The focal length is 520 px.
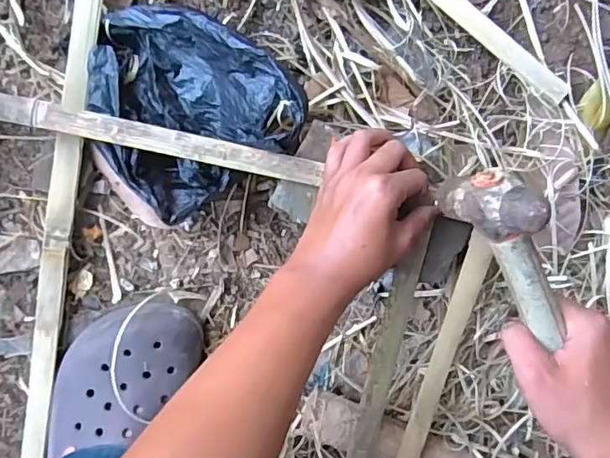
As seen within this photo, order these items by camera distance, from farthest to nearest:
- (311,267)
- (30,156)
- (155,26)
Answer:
1. (30,156)
2. (155,26)
3. (311,267)

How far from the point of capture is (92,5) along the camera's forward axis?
461 mm

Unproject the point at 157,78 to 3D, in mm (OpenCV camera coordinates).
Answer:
(-127, -135, 476)

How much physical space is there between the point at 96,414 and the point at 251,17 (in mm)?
379

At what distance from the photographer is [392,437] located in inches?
19.66

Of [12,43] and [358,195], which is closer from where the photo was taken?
[358,195]

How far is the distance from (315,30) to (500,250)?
11.47 inches

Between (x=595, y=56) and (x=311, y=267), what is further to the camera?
(x=595, y=56)

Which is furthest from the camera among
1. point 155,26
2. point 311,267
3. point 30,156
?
point 30,156

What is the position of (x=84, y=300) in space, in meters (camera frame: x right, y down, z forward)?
(-0.200, 0.064, 0.523)

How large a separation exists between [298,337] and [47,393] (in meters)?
0.304

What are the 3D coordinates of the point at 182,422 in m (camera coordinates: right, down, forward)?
(-0.062, 0.101, 0.293)

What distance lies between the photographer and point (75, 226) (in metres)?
0.506

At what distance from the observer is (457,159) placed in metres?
0.493

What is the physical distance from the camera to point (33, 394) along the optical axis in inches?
20.69

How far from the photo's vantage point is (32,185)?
50.8 centimetres

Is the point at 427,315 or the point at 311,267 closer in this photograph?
the point at 311,267

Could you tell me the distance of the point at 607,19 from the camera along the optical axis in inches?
18.43

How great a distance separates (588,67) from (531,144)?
100mm

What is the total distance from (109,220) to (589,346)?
16.59 inches

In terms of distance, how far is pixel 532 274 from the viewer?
0.305m

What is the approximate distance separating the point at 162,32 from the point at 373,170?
232mm

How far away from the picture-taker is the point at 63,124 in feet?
1.452
